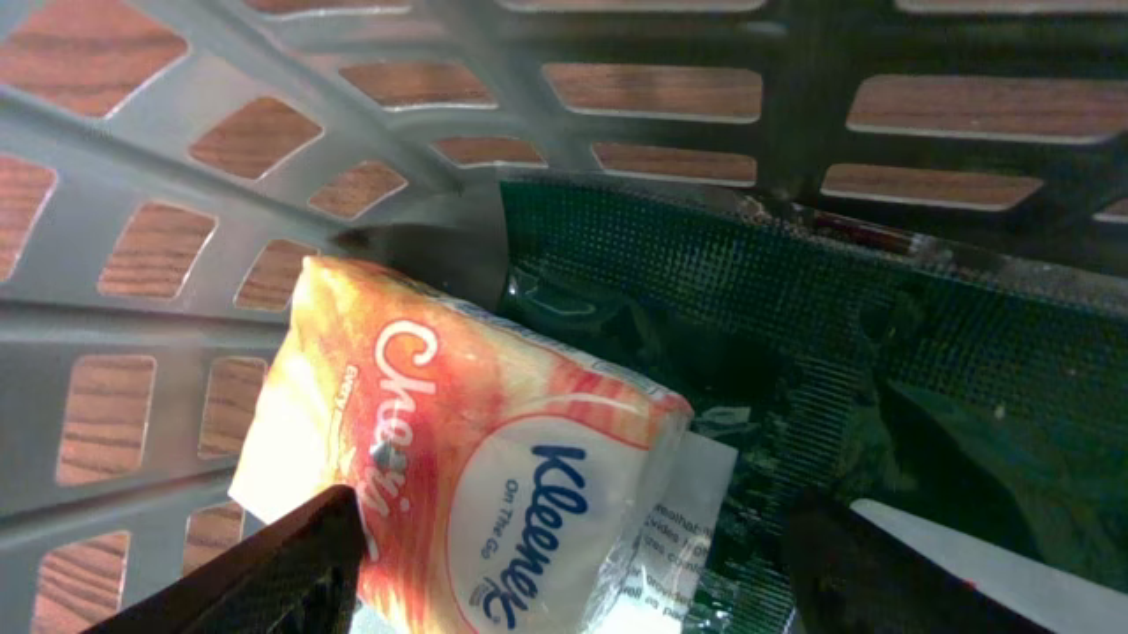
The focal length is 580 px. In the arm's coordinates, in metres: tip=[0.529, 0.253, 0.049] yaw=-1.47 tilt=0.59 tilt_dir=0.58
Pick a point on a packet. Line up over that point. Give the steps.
Packet: at (499, 441)
Going straight down, the gripper lands at: (563, 519)
Offset right in the picture ≈ -0.005 m
Offset up in the picture ≈ 0.015 m
Picture right, in the arm's axes = (cos(yaw), sin(yaw)) = (cos(-1.47), sin(-1.47)) = (0.101, -0.995)
Picture up, in the arm's axes = (-sin(yaw), cos(yaw)) = (0.995, 0.101)
Move = offset right · picture right + offset up · picture up = -0.005 · (0.101, -0.995) + 0.015 · (0.995, 0.101) = (0.014, 0.006) m
New position = tip + move = (0.529, 0.253) + (0.014, 0.006) = (0.543, 0.259) m
Distance to move = √(0.014² + 0.006²) = 0.015 m
Lined up to begin with (within 0.02 m)? 0.015 < 0.02, so yes
